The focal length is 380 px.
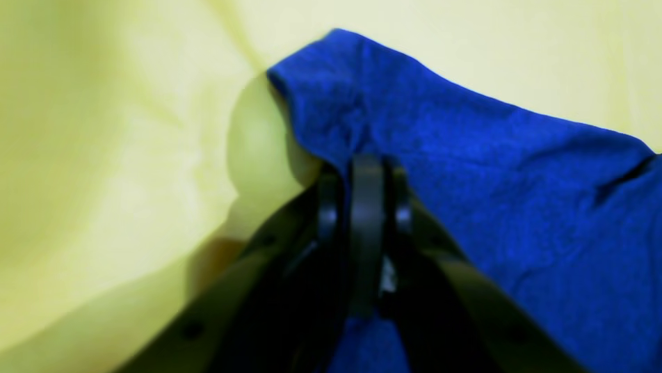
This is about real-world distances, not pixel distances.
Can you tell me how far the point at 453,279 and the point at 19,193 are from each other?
9.9 centimetres

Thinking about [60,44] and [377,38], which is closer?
[60,44]

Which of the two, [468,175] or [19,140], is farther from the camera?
[468,175]

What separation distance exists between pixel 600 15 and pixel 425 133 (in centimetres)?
18.9

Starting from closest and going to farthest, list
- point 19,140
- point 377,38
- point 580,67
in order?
point 19,140
point 377,38
point 580,67

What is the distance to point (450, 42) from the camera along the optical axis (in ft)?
0.545

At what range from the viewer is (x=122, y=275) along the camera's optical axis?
9.9cm

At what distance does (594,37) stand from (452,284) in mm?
240

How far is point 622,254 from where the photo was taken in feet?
0.625

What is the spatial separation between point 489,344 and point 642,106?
283 millimetres

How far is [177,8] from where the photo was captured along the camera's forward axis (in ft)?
0.378

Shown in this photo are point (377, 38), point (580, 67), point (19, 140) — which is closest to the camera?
point (19, 140)

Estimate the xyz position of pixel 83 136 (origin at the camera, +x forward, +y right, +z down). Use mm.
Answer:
(100, -61, -12)

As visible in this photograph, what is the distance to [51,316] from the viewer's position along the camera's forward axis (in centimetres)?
9.2

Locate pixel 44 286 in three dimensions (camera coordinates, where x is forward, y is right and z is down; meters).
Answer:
(0.092, -0.067, 0.023)

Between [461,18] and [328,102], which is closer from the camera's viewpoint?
[328,102]

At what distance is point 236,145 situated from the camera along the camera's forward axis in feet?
0.384

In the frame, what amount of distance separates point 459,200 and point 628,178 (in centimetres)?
13.8

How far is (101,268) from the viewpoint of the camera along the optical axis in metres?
0.097

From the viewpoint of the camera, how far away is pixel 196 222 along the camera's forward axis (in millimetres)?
109

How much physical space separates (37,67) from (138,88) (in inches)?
0.83

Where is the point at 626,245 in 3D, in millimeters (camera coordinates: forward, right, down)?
(194, 164, 33)

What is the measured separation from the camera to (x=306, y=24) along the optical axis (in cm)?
13.4
